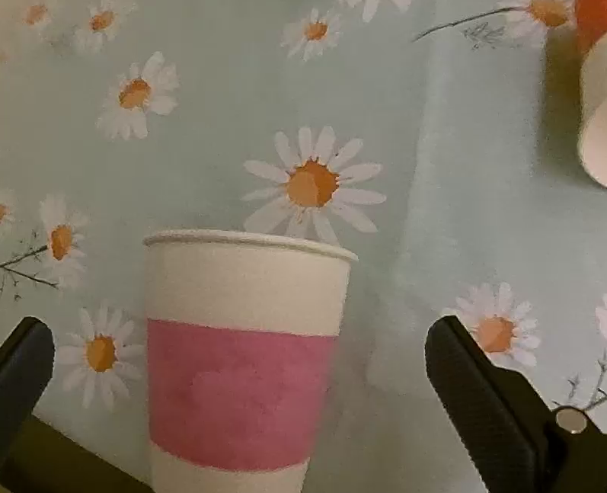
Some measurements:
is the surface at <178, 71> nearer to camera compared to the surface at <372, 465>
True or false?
false
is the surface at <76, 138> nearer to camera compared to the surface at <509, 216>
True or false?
false
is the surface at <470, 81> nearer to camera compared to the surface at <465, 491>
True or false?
false
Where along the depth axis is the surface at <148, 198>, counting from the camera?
23.8 cm
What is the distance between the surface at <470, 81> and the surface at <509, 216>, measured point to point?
6.9 cm
